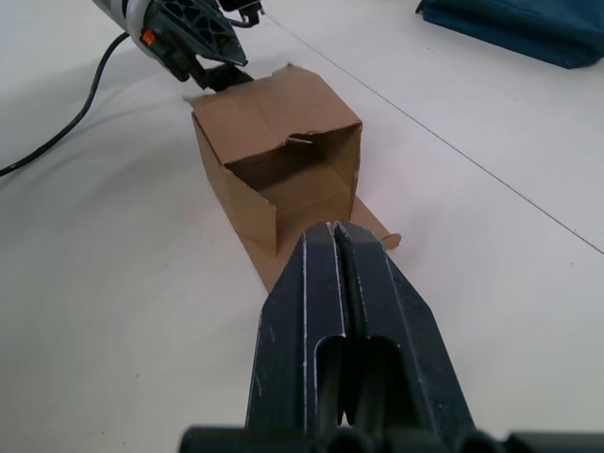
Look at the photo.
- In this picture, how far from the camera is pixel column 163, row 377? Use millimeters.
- 211 millimeters
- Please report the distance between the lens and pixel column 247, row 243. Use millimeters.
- 267 millimeters
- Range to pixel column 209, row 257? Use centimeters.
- 26.3 centimeters
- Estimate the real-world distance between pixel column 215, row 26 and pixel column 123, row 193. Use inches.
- 5.9 inches
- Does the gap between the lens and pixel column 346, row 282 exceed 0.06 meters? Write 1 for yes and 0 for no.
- 1
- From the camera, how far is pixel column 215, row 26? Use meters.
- 0.262 meters
